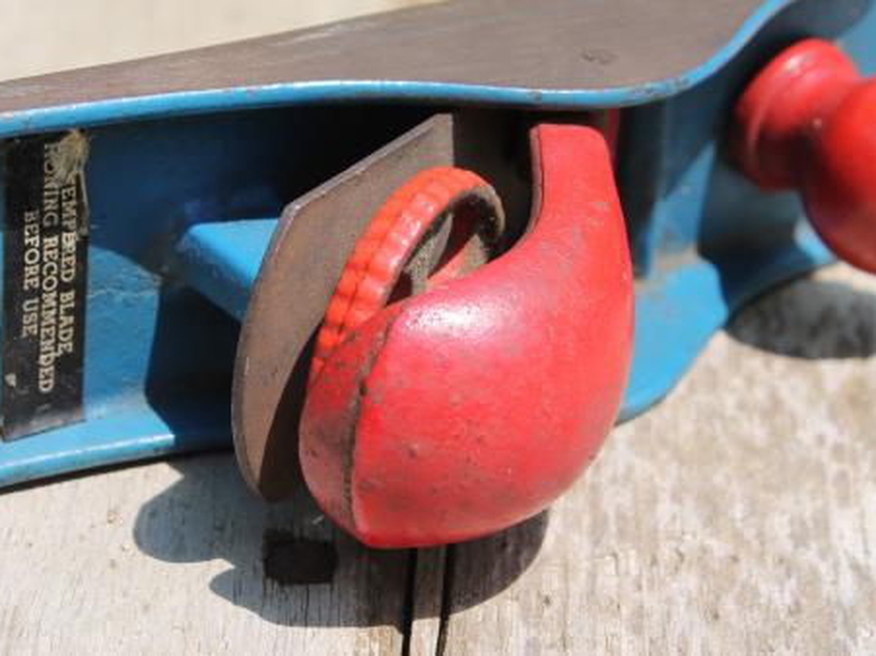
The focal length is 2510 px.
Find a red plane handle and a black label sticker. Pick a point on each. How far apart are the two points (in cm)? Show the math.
Red plane handle: pixel (476, 361), depth ~ 30.2 cm
Black label sticker: pixel (41, 286), depth ~ 33.4 cm
Difference in the image plane ~ 5.7 cm
Depth difference = 33.4 - 30.2 = 3.2 cm
Straight-line distance = sqrt(difference in the image plane**2 + depth difference**2) = sqrt(5.7**2 + 3.2**2) = 6.5 cm
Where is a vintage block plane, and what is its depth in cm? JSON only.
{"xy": [385, 235], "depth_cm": 31.6}
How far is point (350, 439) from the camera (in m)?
0.301
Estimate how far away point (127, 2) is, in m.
0.478
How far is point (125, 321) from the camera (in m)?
0.344
